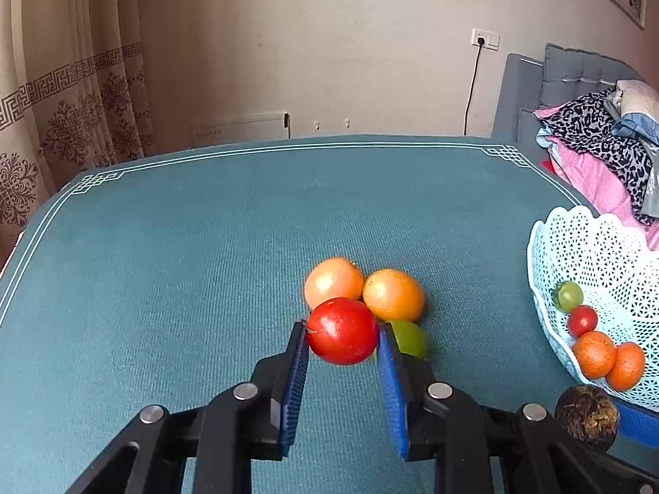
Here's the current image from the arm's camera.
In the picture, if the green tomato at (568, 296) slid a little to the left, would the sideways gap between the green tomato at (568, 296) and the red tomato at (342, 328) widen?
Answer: No.
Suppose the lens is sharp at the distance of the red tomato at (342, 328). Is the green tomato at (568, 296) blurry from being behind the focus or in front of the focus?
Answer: Behind the focus.
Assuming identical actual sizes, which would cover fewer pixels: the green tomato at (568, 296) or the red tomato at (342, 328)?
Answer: The green tomato.
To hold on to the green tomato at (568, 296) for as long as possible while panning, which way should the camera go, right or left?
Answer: Right.
